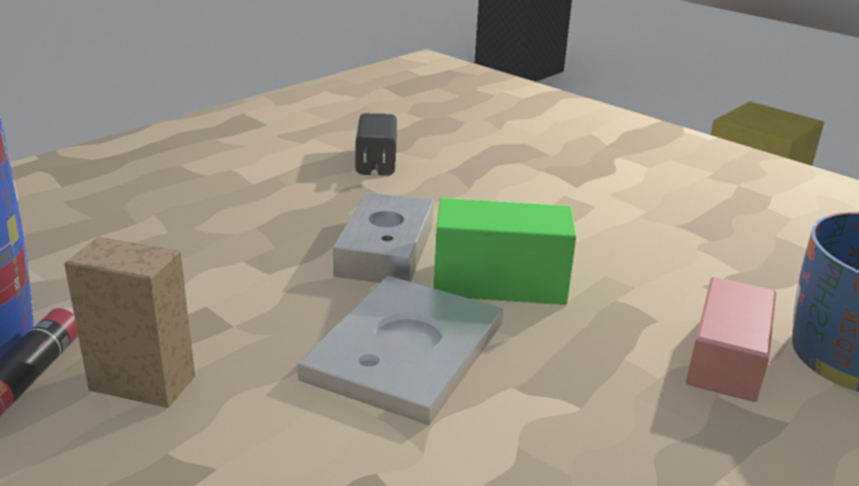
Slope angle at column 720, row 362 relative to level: 90°
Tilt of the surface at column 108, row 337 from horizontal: 90°
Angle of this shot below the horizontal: 29°
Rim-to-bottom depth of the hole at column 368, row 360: 0.4 cm
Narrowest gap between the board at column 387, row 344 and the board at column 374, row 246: 0.7 cm
